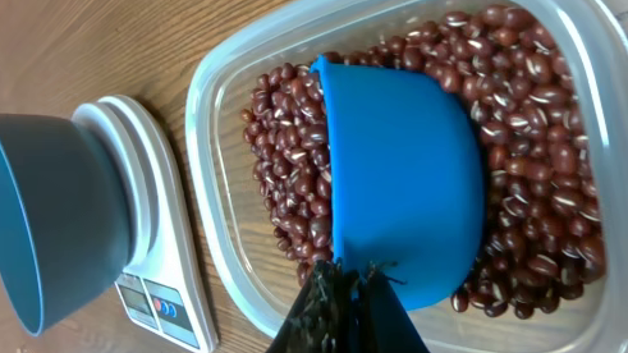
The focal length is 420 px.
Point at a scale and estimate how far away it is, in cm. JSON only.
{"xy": [161, 292], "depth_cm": 34.9}
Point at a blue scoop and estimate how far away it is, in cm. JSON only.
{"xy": [406, 159], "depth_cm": 11.1}
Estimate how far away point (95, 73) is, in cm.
41.2
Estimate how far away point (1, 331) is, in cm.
90.2
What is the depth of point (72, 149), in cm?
28.8
